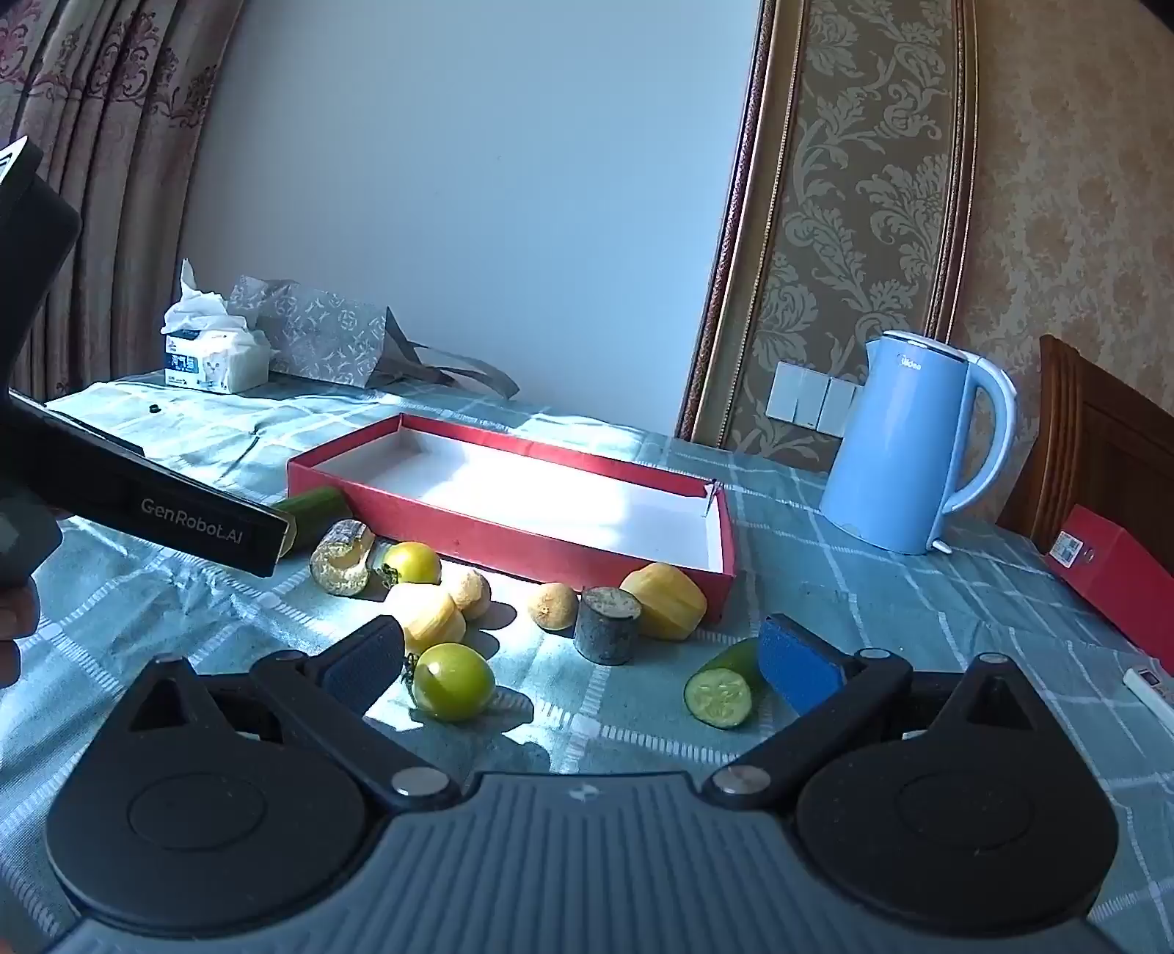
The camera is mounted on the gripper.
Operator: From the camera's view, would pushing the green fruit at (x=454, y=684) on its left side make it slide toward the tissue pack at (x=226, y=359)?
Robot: no
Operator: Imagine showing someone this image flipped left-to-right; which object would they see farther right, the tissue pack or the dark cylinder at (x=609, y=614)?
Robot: the tissue pack
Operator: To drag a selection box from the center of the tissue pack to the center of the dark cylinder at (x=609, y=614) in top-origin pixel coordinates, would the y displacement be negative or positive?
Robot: positive
